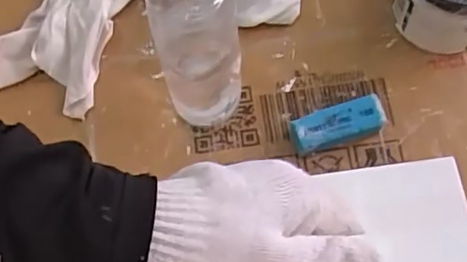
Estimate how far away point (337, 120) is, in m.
0.44
